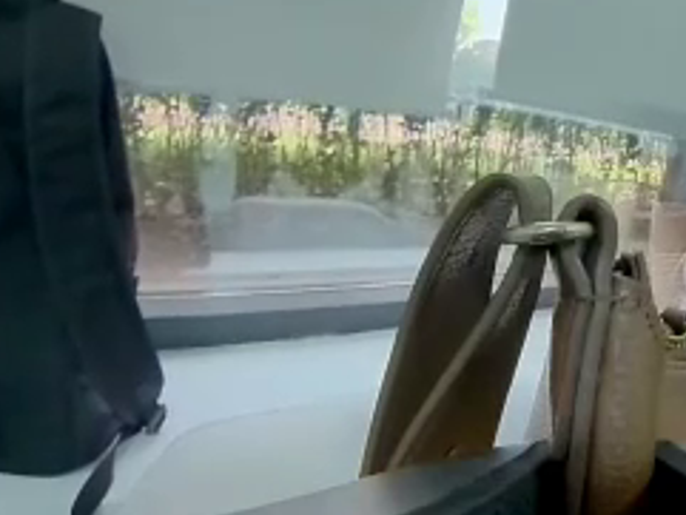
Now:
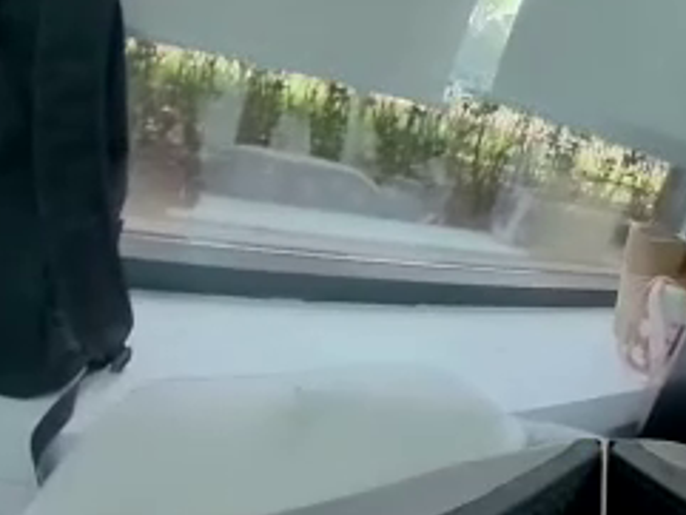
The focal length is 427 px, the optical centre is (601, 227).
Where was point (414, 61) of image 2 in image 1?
[408, 74]
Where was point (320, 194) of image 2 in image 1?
[330, 234]
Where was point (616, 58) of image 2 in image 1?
[606, 42]
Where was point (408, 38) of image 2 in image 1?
[398, 52]
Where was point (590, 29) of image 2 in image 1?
[577, 17]
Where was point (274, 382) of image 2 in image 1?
[323, 416]
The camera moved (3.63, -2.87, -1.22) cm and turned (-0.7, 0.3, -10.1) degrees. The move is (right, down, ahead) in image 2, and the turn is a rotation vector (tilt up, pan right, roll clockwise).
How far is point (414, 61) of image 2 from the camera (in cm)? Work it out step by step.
Same point in image 1: (408, 74)
Lens distortion: too large to triangulate
Estimated depth ≈ 57.5 cm
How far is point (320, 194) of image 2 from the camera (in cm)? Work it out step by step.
Same point in image 1: (330, 234)
Lens distortion: too large to triangulate
Estimated depth ≈ 69.3 cm
